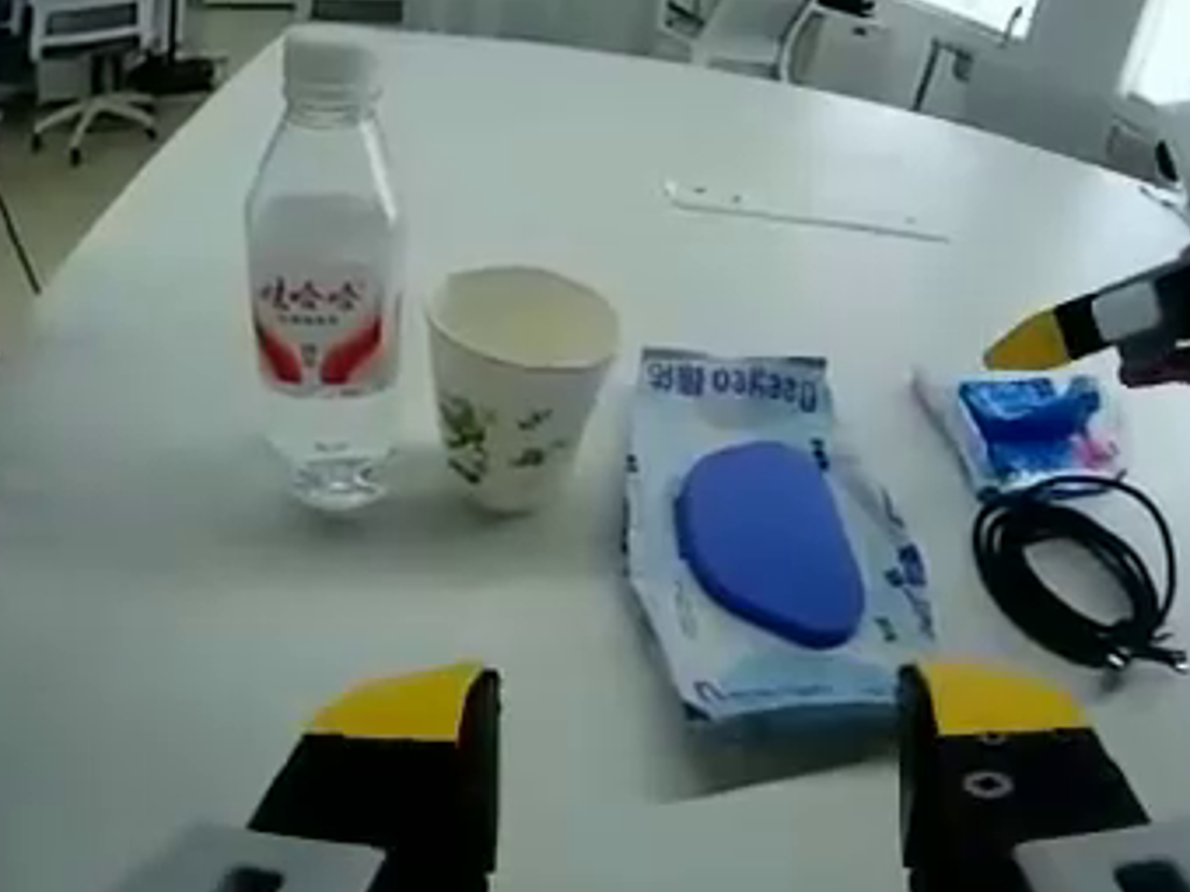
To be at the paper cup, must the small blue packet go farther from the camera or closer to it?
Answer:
closer
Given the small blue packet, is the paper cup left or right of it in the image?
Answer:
left
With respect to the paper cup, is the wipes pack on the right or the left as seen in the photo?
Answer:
right
